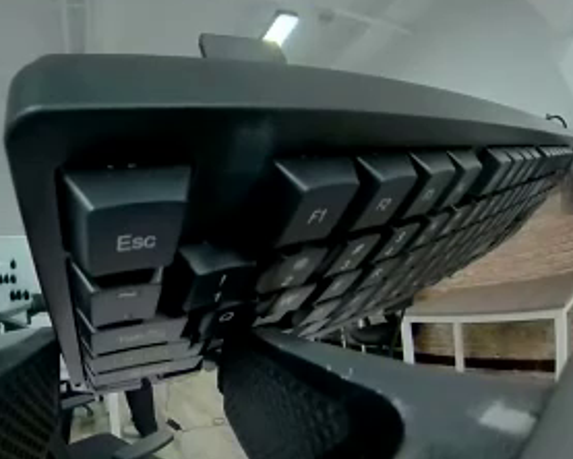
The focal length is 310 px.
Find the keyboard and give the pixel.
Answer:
[317, 178]

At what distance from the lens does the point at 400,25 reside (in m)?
2.92

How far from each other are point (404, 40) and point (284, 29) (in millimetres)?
1603

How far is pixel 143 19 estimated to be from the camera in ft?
6.92

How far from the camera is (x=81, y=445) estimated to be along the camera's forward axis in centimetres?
122.2

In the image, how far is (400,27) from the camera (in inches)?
114.68

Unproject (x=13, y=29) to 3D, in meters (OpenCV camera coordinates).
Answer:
(-2.181, -1.696, 1.600)

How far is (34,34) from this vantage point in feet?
5.77

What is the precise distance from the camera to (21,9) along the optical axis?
1.46m

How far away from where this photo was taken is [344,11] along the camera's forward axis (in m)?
2.51

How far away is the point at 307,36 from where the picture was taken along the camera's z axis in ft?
9.27

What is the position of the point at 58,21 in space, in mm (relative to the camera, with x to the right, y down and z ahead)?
(-1768, -1749, 1757)
